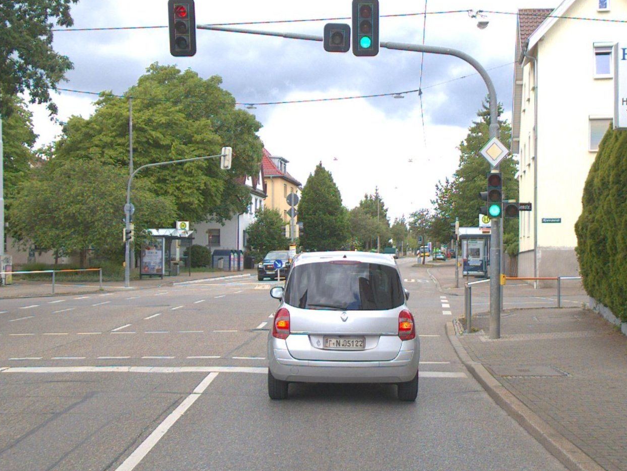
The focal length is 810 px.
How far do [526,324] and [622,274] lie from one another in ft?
14.8

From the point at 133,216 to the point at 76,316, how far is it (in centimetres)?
2177

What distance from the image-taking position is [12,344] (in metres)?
15.1

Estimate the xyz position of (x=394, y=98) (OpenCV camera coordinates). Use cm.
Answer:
(423, -683, 4254)

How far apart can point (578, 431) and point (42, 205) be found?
40978 mm

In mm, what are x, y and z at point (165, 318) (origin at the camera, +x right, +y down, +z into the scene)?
(-3681, 1966, 20315)

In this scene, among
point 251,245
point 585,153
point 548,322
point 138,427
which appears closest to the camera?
point 138,427

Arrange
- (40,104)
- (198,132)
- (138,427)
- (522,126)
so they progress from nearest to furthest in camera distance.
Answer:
1. (138,427)
2. (40,104)
3. (522,126)
4. (198,132)

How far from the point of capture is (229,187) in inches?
2516

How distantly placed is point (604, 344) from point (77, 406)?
28.5 feet

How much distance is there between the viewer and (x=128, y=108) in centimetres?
5707

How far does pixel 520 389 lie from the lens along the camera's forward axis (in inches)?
350

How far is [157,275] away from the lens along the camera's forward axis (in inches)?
1984

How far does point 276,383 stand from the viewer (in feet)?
27.8

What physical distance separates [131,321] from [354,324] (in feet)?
41.7

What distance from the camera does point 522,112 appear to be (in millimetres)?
43092

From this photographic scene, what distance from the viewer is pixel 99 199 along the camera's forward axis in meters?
43.4

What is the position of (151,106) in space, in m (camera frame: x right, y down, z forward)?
(-11.85, -8.95, 60.12)

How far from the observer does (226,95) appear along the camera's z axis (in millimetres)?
64608

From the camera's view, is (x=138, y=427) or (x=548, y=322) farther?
(x=548, y=322)

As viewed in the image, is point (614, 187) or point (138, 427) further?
point (614, 187)

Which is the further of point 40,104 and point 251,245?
point 251,245

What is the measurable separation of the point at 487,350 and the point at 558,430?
21.2 ft
